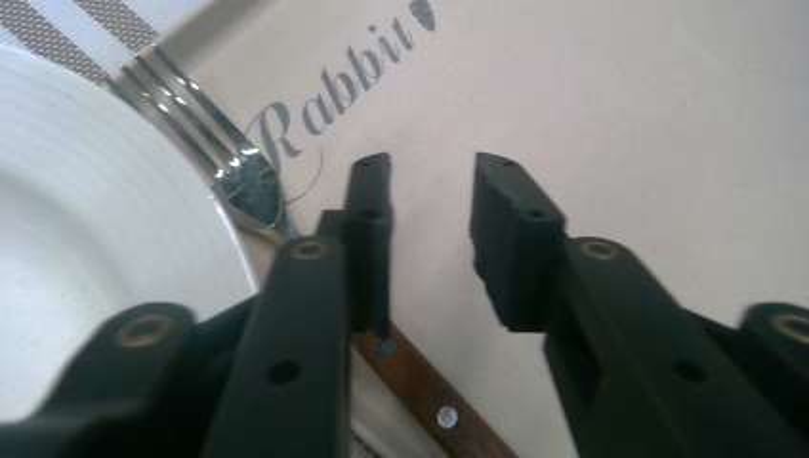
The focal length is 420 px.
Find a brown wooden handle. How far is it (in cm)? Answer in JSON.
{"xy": [405, 371], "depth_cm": 12.1}
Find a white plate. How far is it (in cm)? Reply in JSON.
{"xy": [119, 241], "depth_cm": 10.7}
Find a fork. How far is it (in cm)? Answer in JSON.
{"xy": [218, 144], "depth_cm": 14.2}
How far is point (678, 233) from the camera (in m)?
0.154
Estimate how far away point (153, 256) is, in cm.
10.5
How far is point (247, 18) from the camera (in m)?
0.152
